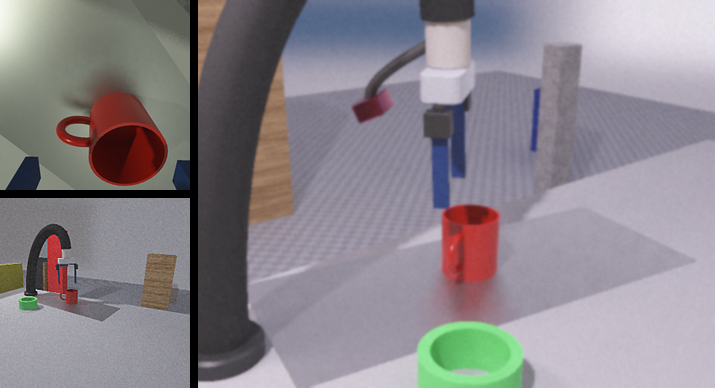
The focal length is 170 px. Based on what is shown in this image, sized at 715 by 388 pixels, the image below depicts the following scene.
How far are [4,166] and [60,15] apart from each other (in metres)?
0.23

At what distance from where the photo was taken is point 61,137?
17.2 cm

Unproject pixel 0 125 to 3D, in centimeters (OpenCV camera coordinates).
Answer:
(-12.8, 4.2, 23.8)

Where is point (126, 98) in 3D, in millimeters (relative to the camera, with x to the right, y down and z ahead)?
(38, 4, 205)

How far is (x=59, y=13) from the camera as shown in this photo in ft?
0.63

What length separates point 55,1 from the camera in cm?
18.8

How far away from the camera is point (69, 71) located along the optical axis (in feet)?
0.70

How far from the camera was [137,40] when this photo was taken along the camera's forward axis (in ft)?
0.66

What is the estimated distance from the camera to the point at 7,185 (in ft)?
0.91

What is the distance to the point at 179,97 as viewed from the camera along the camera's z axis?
0.744 feet

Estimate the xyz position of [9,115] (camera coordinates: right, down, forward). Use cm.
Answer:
(-11.4, 2.8, 23.3)

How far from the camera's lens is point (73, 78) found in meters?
0.22

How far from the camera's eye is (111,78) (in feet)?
0.71

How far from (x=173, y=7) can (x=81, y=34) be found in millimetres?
104

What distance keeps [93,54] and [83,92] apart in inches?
1.90
